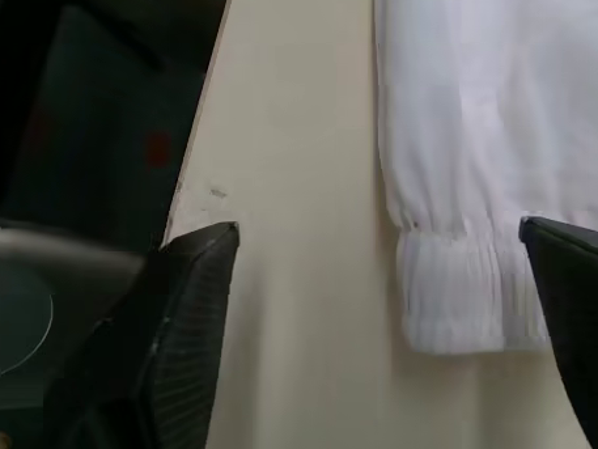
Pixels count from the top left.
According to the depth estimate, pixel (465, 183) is 12.2 centimeters from the camera.
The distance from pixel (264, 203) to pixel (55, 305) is 20.1 centimeters.
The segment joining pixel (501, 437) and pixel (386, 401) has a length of 2.7 centimeters.
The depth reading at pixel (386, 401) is 12.4 centimeters.
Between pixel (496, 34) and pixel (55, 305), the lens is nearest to pixel (496, 34).
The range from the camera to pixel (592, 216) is 11.1 centimeters.
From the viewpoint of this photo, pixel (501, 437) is 11.7 centimeters away.
